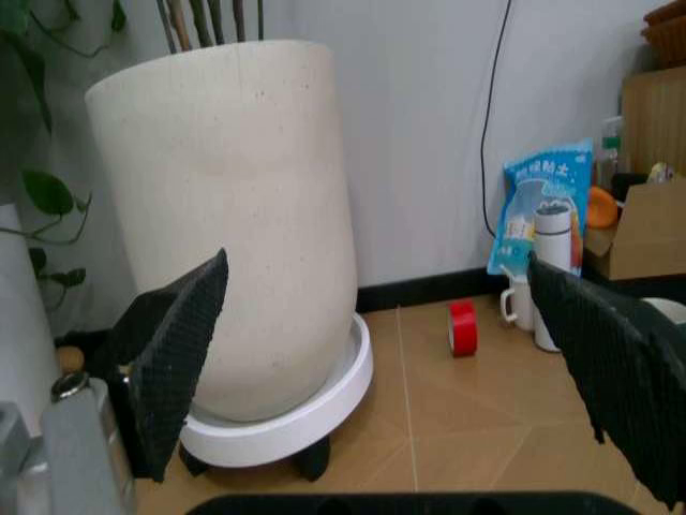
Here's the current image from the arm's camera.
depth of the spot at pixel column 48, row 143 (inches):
41
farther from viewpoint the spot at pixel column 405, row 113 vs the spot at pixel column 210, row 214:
spot at pixel column 405, row 113
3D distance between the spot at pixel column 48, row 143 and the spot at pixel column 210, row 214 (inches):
38
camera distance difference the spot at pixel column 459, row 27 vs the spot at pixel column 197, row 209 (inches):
16
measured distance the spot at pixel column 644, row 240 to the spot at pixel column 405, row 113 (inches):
22
